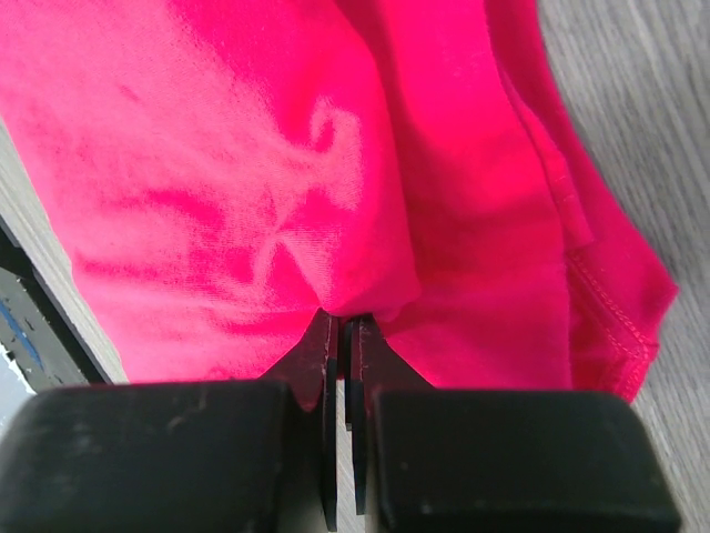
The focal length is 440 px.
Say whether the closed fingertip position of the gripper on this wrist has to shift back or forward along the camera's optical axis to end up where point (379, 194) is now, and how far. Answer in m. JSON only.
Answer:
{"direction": "back", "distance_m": 0.021}

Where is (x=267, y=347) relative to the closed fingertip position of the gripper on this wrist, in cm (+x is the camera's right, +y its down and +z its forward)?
(-3.2, 1.3, 1.9)

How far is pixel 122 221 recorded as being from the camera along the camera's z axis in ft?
0.618

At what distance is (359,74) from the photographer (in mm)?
129

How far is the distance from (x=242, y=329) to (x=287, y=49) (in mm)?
103

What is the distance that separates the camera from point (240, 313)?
0.556 feet

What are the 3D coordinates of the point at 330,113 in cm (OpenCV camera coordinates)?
(-0.8, -4.5, 13.0)

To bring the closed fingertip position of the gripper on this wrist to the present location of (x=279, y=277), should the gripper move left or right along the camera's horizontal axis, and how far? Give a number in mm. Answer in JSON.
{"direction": "left", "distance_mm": 25}

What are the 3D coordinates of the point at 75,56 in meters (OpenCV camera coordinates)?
(-0.112, -0.083, 0.171)

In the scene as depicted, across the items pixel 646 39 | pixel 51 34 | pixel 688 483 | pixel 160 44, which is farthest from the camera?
pixel 51 34

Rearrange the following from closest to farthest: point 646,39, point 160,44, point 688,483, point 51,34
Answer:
point 688,483, point 646,39, point 160,44, point 51,34

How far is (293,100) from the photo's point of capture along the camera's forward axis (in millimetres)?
132

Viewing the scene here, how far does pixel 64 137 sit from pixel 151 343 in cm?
10.0

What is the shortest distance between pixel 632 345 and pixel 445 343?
6.1cm

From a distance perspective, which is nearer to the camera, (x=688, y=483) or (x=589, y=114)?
(x=688, y=483)

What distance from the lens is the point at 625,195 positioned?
13.6 cm

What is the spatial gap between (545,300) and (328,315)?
2.67 inches

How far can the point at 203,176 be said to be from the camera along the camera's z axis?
0.540ft

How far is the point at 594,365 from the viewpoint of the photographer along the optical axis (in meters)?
0.150

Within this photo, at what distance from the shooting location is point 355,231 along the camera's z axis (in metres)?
0.127

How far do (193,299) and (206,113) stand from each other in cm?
7.3

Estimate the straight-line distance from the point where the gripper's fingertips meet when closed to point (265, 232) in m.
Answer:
0.043

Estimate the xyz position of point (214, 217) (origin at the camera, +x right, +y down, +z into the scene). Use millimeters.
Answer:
(-55, -19, 167)

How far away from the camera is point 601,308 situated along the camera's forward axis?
0.462 ft

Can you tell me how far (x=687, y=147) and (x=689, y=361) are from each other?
0.240ft

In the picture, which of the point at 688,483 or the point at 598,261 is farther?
the point at 598,261

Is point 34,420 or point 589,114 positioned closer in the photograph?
point 34,420
